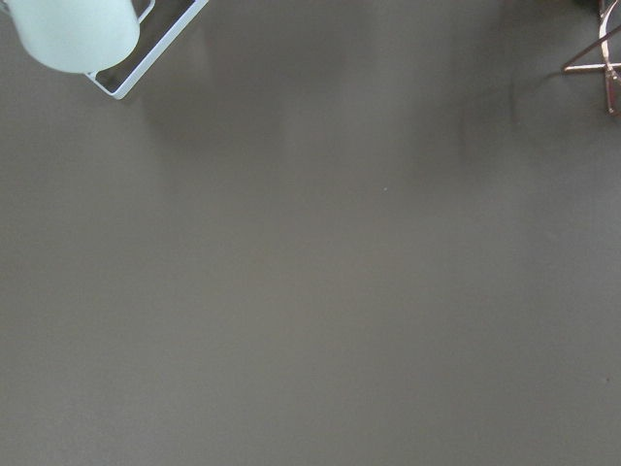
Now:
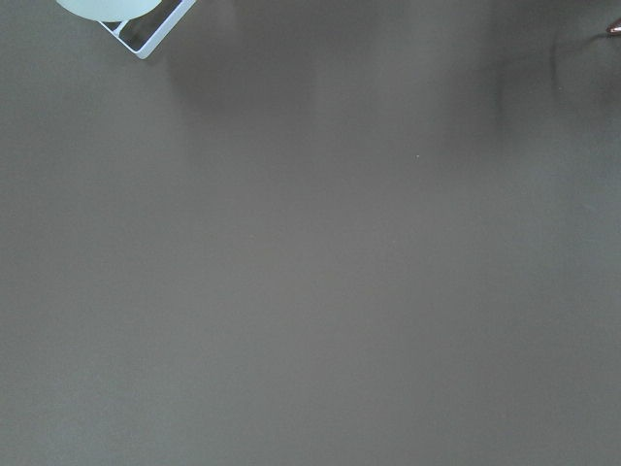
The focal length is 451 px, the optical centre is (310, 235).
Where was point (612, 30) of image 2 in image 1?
[566, 69]
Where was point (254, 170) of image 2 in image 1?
[228, 205]
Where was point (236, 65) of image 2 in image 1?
[209, 105]
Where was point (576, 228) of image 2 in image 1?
[538, 256]
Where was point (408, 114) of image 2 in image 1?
[375, 149]
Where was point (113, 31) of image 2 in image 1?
[89, 75]
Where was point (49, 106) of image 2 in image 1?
[28, 146]
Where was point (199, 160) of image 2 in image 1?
[174, 196]
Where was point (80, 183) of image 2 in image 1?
[58, 219]
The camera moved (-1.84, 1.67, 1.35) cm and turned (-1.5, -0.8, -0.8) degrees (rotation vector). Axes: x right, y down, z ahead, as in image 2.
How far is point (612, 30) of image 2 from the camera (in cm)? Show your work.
Match in image 1: (566, 69)
Lens distortion: small
With the camera's turn undone = (566, 69) rotated by (1.5, 0.8, 0.8) degrees = (579, 58)
Parallax in x = 579 - 612 = -33 px
Pixels from centre = 579 - 310 = 269 px
Depth = (focal length * move right - pixels from centre * move ahead) / parallax = (451 * (-1.84) - 269 * 1.35) / (-33) = (-829.84 - 363.15) / (-33) = -1192.99 / (-33) = 36.2 cm
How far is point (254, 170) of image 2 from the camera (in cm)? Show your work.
Match in image 1: (228, 205)
Lens distortion: small
With the camera's turn undone = (228, 205) rotated by (1.5, 0.8, 0.8) degrees = (235, 192)
Parallax in y = 192 - 170 = 22 px
Pixels from centre = 192 - 235 = -43 px
Depth = (focal length * move down - pixels from centre * move ahead) / parallax = (451 * 1.67 - (-43) * 1.35) / 22 = (753.17 - (-58.05)) / 22 = 811.22 / 22 = 36.9 cm
